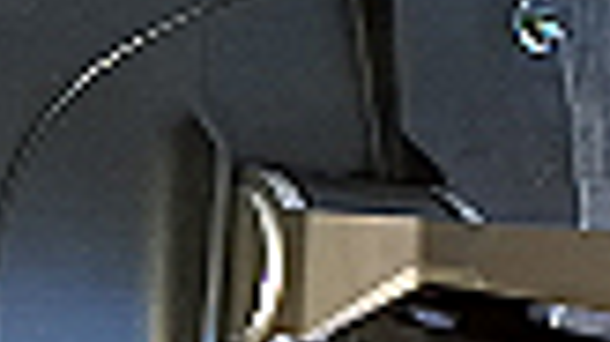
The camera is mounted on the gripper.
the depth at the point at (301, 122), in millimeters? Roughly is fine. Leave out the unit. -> 584
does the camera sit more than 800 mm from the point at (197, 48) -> no
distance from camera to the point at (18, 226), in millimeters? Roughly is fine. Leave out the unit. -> 403
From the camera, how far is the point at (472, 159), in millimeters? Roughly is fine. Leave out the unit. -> 651
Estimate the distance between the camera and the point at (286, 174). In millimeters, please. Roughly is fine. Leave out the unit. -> 456
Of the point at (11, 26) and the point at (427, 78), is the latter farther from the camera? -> yes
